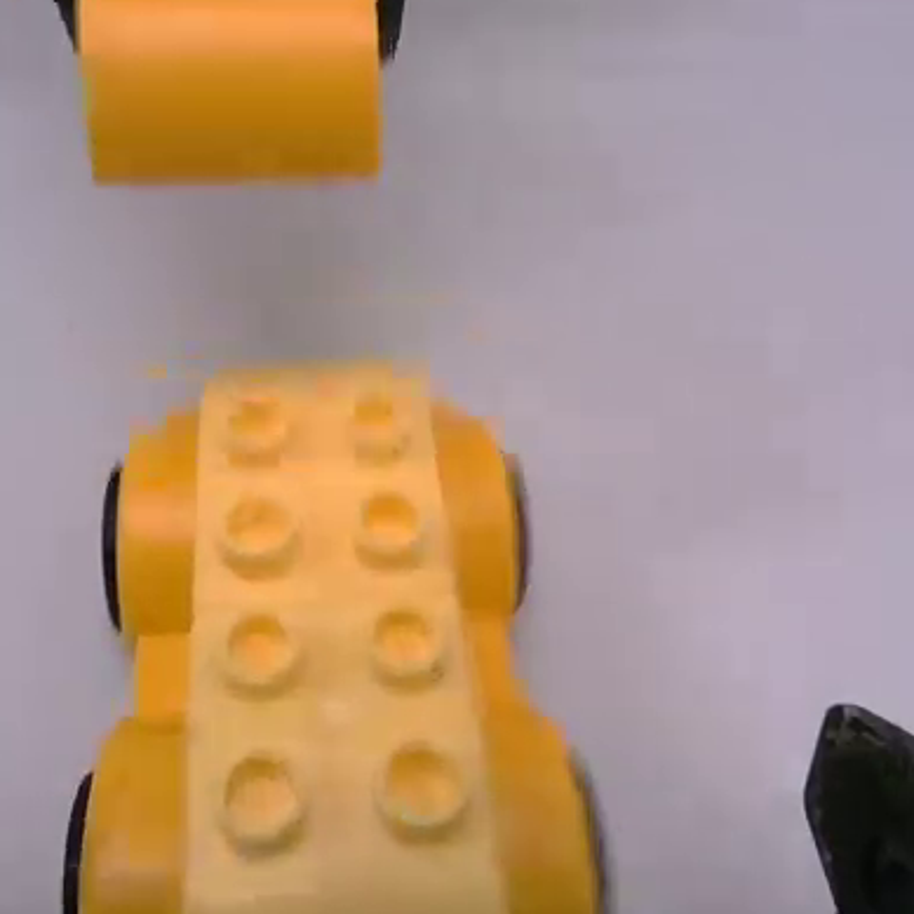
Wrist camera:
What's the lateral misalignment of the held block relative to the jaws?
left by 0.6 in
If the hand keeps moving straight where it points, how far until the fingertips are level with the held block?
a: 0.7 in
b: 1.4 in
b
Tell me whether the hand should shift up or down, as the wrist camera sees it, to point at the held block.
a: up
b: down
a
